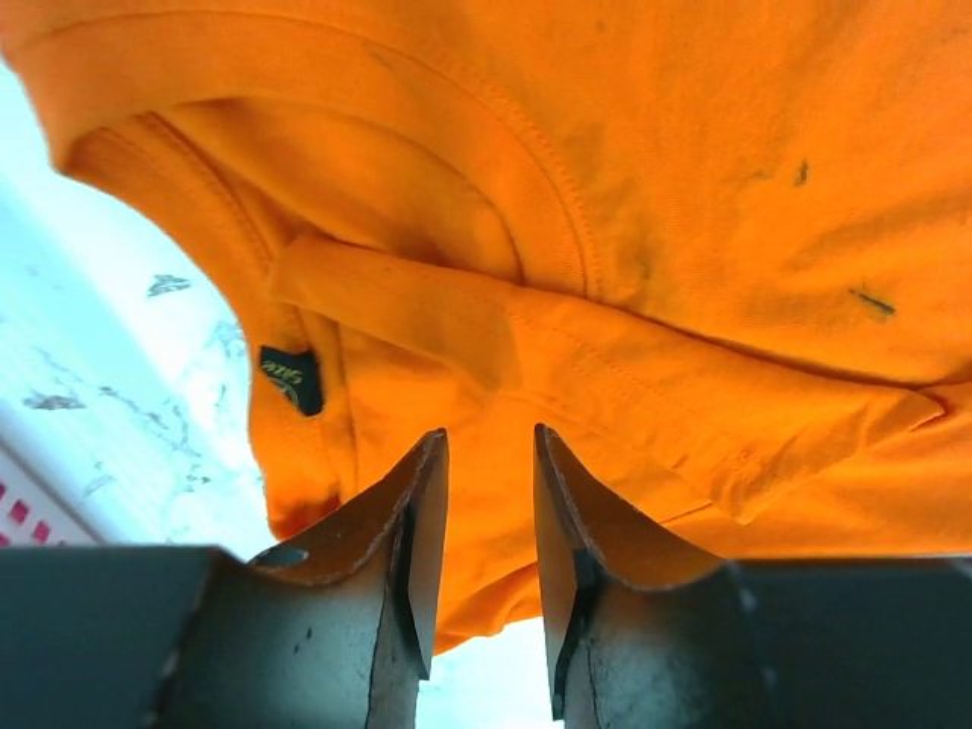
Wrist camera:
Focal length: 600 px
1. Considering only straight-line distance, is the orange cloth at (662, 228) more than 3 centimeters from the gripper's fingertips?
Yes.
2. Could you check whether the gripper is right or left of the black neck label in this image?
right
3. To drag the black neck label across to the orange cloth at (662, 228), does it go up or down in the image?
up
